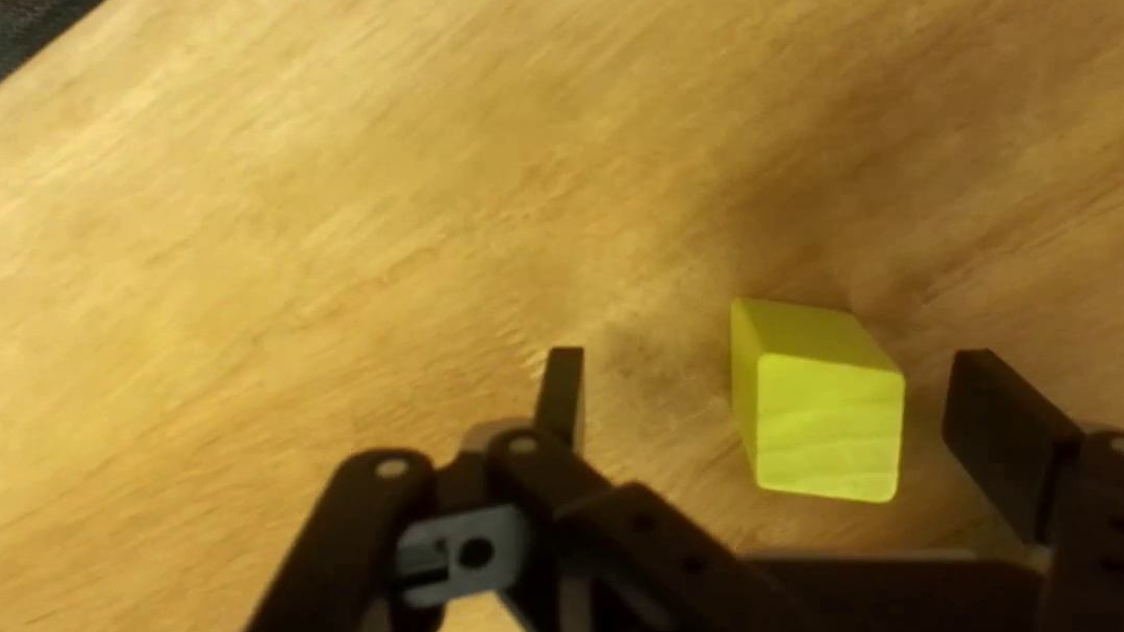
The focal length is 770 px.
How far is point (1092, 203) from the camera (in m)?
0.168
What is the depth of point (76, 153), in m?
0.164
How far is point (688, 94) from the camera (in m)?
0.161
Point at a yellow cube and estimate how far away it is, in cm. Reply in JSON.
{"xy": [816, 379], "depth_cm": 14.4}
